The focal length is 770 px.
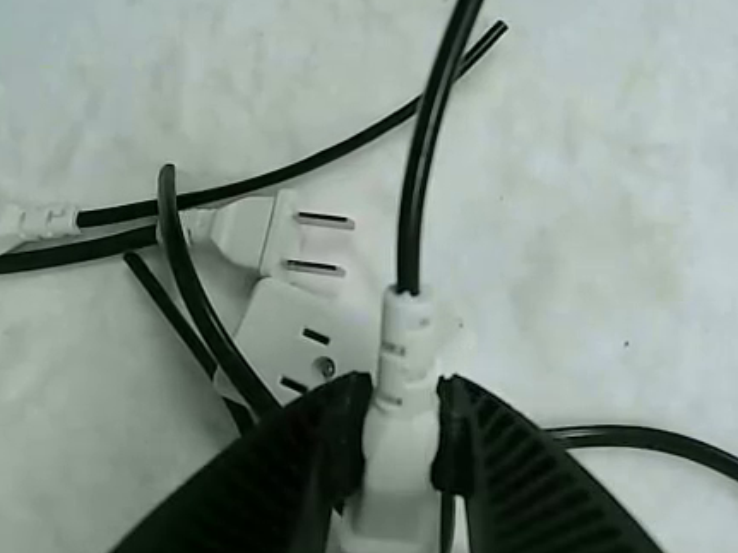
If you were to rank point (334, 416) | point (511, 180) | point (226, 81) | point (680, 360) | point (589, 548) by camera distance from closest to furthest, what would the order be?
point (589, 548)
point (334, 416)
point (680, 360)
point (511, 180)
point (226, 81)

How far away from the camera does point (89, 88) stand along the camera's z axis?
23.8cm

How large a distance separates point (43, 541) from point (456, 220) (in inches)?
5.24

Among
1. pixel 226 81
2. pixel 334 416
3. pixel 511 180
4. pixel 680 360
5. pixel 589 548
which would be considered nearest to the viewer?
pixel 589 548

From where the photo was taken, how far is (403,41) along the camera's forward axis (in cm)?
21.3

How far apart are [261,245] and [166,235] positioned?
2.4 centimetres

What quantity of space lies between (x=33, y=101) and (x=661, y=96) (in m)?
0.18

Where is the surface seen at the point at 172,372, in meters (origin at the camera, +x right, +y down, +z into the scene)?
(-0.051, 0.025, 0.206)

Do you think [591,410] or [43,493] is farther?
[43,493]

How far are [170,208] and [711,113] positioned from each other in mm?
137

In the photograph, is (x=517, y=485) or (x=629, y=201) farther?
(x=629, y=201)

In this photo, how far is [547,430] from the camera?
172 mm

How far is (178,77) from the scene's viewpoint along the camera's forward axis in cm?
23.0

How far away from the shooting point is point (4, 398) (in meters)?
0.22

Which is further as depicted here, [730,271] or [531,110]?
[531,110]

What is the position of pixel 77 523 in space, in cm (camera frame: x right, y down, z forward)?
(-7.3, 6.3, 20.2)

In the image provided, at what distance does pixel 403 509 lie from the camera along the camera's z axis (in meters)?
0.13

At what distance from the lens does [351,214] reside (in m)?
0.20

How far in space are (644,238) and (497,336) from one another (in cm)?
4.2

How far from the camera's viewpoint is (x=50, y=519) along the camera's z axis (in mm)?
205

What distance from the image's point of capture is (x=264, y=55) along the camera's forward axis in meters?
0.22

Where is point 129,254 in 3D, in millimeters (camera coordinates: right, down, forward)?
(-64, -6, 216)
